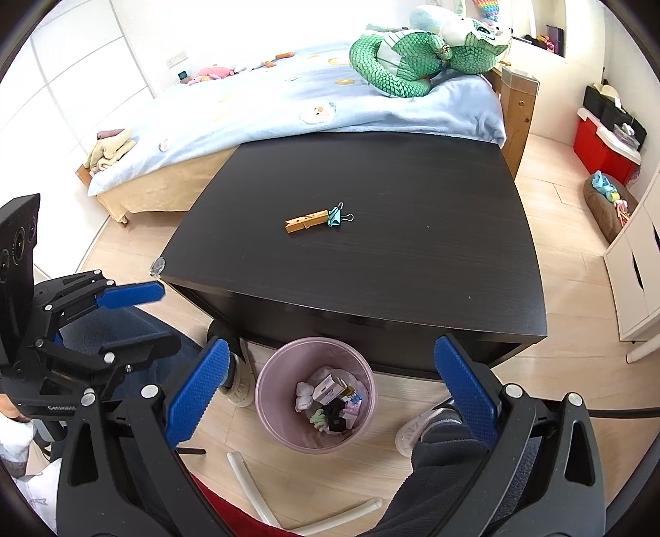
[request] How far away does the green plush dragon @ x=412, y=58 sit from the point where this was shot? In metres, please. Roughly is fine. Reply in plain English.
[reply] In camera coordinates, the green plush dragon @ x=412, y=58 has a depth of 0.39m.
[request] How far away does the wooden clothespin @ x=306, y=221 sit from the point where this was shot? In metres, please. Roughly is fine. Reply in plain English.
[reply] In camera coordinates, the wooden clothespin @ x=306, y=221 has a depth of 0.34m.
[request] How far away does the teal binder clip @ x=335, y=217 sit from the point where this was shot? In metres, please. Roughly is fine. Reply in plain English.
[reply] In camera coordinates, the teal binder clip @ x=335, y=217 has a depth of 0.33m.
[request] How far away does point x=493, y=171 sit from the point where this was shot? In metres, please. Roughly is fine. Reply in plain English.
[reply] In camera coordinates, point x=493, y=171 has a depth of 0.34m.
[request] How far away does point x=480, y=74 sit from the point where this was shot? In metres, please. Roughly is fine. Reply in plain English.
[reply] In camera coordinates, point x=480, y=74 has a depth of 0.40m.
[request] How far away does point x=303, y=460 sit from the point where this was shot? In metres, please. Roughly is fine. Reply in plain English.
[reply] In camera coordinates, point x=303, y=460 has a depth of 0.48m.
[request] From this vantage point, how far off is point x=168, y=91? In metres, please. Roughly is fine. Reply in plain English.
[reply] Measured from the camera, point x=168, y=91 is 1.20m away.
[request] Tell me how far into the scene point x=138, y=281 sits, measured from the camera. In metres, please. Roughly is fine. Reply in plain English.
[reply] The z-distance from the camera to point x=138, y=281 is 0.94m.
